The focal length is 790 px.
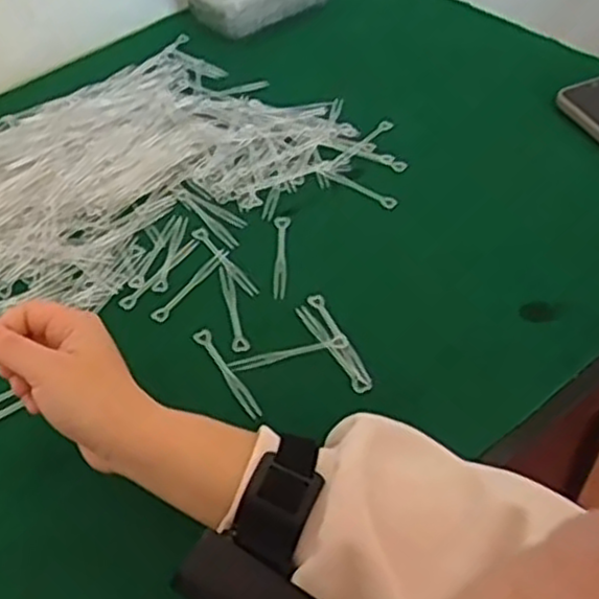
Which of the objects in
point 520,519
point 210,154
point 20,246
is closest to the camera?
point 520,519

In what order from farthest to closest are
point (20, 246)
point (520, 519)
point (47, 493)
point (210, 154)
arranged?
point (210, 154) → point (20, 246) → point (47, 493) → point (520, 519)

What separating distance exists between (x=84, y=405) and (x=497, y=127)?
0.534m

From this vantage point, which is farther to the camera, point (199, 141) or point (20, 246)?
point (199, 141)

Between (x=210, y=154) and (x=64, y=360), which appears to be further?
(x=210, y=154)

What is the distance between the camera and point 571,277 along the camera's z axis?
813 millimetres

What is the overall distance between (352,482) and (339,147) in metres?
0.379

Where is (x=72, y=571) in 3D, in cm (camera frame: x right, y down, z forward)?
(-14.5, 17.3, 48.7)

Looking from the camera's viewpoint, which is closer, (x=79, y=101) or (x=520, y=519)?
(x=520, y=519)

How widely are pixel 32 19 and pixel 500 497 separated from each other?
67.7 centimetres

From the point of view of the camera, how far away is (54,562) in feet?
1.594

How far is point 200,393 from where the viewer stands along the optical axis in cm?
53.0

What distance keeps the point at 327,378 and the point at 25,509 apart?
0.216 metres

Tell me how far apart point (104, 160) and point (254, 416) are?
11.15 inches

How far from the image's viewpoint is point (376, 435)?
16.74 inches

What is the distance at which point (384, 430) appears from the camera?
0.432 meters

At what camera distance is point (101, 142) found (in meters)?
0.681

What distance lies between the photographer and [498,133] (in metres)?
0.794

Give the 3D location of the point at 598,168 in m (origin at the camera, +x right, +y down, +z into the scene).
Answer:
(0.258, -0.113, 0.717)

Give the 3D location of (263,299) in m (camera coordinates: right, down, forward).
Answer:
(-0.027, 0.000, 0.585)

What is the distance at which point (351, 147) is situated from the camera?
70.1cm

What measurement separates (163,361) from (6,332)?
0.133 meters

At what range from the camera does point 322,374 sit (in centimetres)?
53.4
